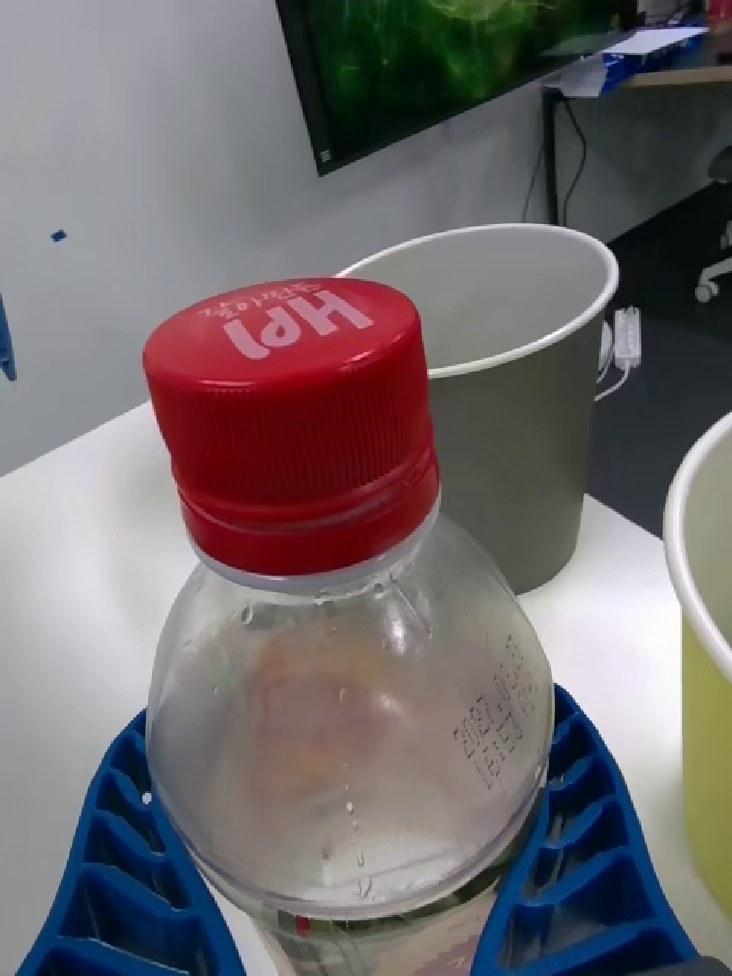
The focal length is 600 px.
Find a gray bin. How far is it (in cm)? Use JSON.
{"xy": [529, 388], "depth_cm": 33.3}
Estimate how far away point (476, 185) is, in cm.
200.0
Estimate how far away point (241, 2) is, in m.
1.431
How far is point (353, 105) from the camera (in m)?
1.315
